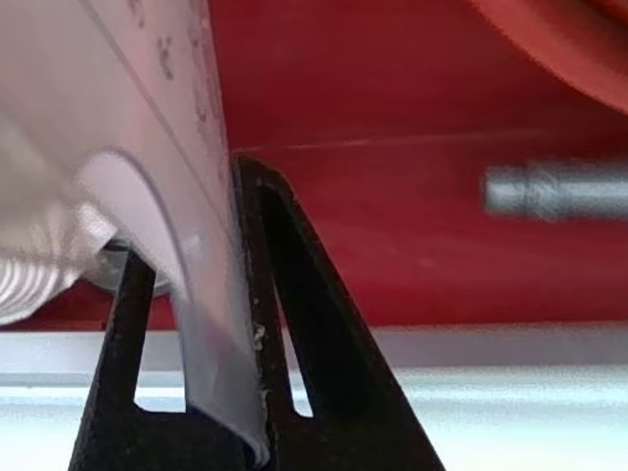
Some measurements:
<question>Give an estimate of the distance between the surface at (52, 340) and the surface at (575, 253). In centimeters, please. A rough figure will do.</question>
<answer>~32 centimeters.</answer>
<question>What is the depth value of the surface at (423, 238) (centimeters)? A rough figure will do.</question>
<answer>~54 centimeters.</answer>
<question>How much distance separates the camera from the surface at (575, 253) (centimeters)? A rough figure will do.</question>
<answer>~53 centimeters.</answer>
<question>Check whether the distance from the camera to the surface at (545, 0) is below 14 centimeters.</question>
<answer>No.</answer>
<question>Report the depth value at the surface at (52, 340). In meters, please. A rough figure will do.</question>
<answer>~0.44 meters.</answer>
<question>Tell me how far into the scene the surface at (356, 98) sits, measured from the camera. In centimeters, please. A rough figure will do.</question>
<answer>~52 centimeters.</answer>
